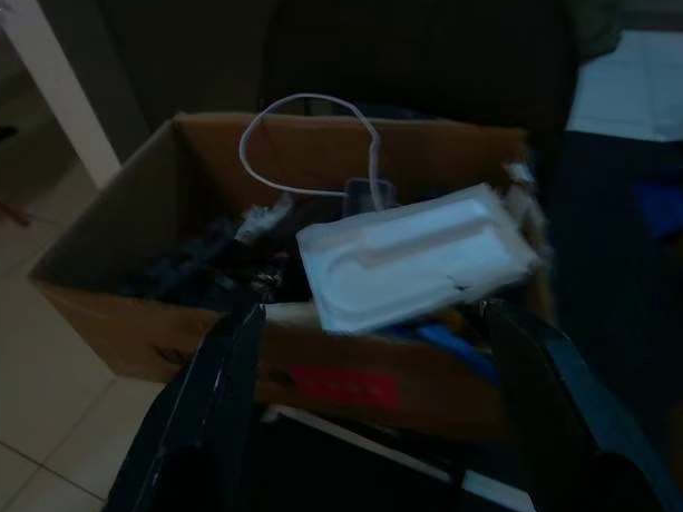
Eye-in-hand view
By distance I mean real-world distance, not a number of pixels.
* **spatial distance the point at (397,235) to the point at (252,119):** 11.1 inches
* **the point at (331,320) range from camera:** 14.0 inches
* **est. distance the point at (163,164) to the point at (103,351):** 9.3 inches
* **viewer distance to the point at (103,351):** 18.3 inches
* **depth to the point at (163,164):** 22.3 inches
